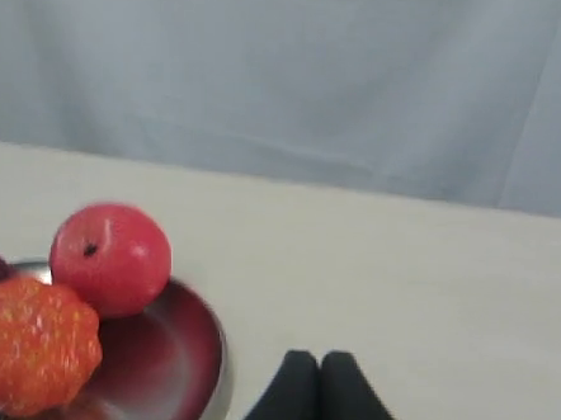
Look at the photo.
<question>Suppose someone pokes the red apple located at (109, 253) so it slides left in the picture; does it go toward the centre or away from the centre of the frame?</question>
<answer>away from the centre</answer>
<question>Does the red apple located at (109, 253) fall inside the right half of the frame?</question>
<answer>no</answer>
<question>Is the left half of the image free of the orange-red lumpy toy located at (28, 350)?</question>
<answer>no</answer>
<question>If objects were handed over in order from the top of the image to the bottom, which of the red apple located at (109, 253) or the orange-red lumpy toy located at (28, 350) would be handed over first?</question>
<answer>the red apple</answer>
